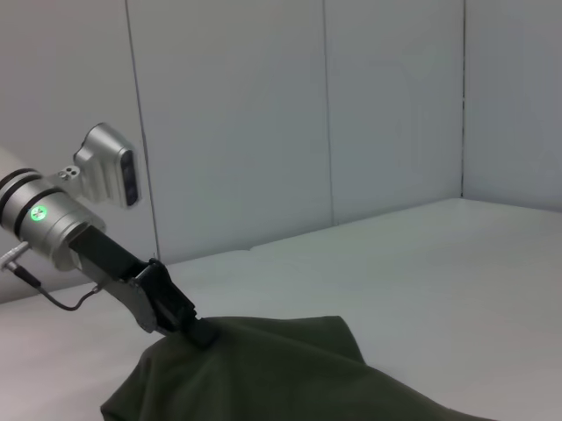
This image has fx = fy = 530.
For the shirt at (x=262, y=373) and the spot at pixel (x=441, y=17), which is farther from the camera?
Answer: the spot at pixel (x=441, y=17)
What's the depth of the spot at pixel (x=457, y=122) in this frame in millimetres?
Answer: about 1278 mm
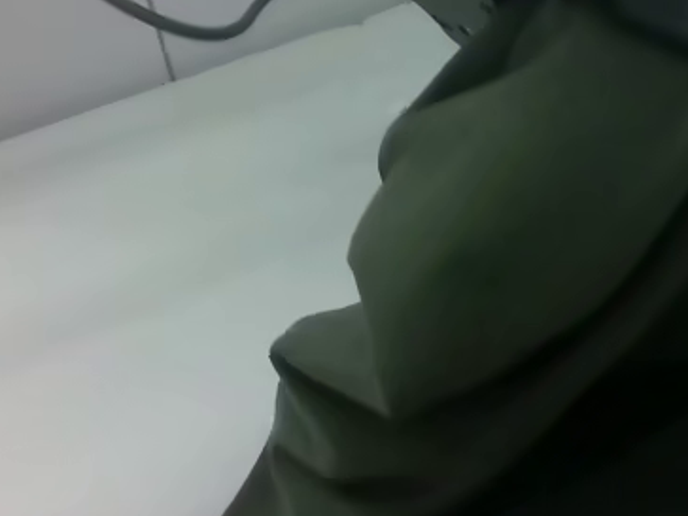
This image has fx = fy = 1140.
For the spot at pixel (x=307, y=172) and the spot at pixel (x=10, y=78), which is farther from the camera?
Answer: the spot at pixel (x=10, y=78)
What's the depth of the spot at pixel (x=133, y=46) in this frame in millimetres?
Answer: about 912 mm
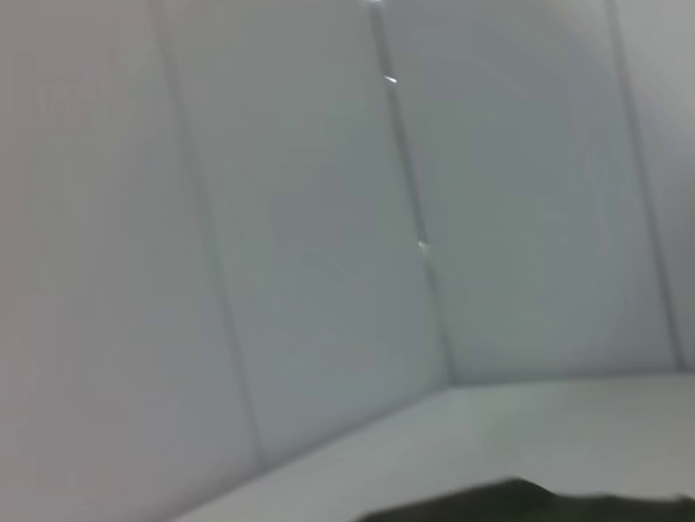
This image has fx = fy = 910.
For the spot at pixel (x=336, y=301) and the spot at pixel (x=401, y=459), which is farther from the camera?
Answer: the spot at pixel (x=336, y=301)
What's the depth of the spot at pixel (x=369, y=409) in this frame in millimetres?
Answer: about 1335 mm
